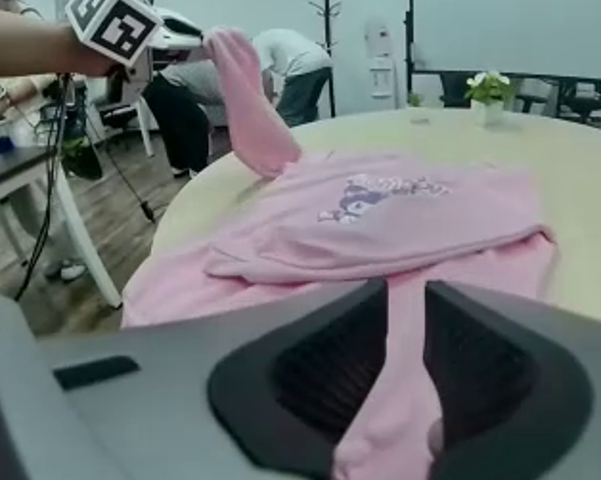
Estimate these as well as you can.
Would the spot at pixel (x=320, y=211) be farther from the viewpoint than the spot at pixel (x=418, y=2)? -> no
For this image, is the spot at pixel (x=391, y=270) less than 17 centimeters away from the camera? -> no
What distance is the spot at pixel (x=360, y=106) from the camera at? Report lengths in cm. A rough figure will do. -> 302 centimeters
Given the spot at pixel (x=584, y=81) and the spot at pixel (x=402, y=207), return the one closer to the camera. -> the spot at pixel (x=402, y=207)
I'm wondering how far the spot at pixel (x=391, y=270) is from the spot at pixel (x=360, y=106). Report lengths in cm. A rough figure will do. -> 321 centimeters
